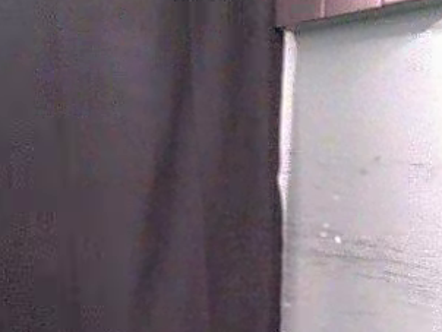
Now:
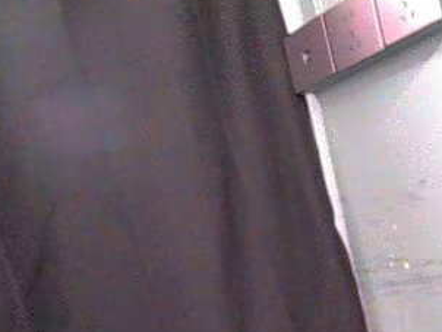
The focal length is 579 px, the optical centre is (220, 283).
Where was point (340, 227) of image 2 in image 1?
[282, 182]
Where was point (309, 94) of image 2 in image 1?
[289, 32]
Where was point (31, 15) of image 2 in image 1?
out of view
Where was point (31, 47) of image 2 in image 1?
out of view
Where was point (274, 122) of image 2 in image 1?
[245, 51]
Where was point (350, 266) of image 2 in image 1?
[281, 225]
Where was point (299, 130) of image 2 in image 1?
[268, 69]
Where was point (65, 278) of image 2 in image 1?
out of view
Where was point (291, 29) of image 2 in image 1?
out of view
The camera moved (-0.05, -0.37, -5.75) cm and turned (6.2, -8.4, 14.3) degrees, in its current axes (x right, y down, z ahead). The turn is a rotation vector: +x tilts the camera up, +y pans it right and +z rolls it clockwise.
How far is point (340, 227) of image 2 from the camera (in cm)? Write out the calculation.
In image 1: (282, 182)
Lens distortion: small
Without the rotation = (282, 182) rotated by (-6.2, 8.4, -14.3) degrees = (348, 221)
Disparity in x = 348 − 340 = 8 px, too small to triangulate
Estimated depth ≈ 92.5 cm
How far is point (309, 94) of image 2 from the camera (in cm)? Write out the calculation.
In image 1: (289, 32)
Lens distortion: small
Without the rotation = (289, 32) rotated by (-6.2, 8.4, -14.3) degrees = (316, 79)
Disparity in y = 79 − 94 = -15 px
Pixels from centre = 79 − 283 = -204 px
Depth = (focal length × move down − pixels from centre × move ahead) ÷ disparity = (579 × (-0.37) − (-204) × (-5.75)) ÷ (-15) = (-214.23 − 1173) ÷ (-15) = -1387.23 ÷ (-15) = 92.5 cm
